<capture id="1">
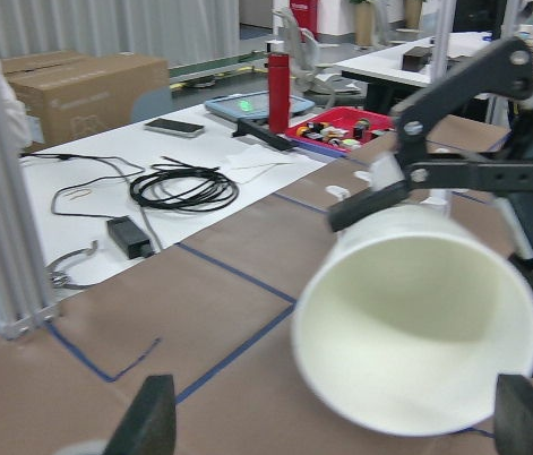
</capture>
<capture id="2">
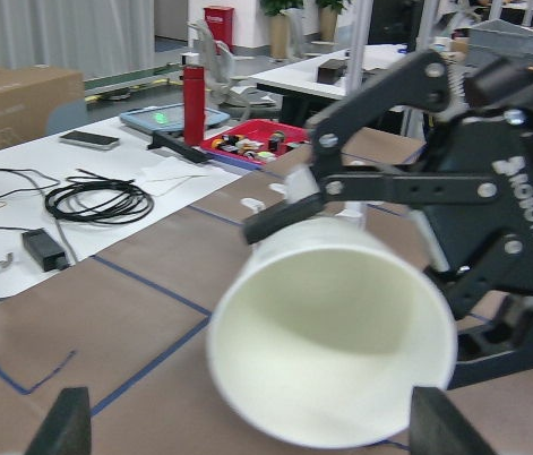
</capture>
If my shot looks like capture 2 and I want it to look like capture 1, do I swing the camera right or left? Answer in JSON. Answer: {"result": "left"}
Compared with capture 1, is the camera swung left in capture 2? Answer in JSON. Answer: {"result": "no"}
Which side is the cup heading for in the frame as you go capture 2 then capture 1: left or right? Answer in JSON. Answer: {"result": "right"}
